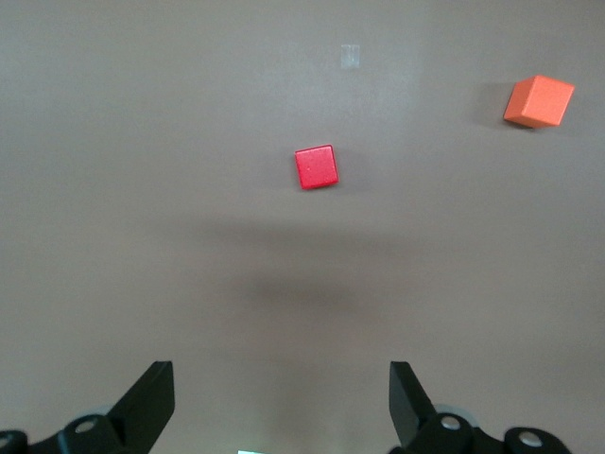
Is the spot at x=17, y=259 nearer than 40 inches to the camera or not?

Yes.

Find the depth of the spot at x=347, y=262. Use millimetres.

545 millimetres.

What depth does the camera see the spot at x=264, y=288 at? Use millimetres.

559 millimetres.

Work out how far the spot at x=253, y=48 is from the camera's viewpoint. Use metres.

0.484 metres.

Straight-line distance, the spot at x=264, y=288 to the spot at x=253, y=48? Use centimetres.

33.9 centimetres.

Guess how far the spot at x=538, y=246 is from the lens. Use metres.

0.530 metres.

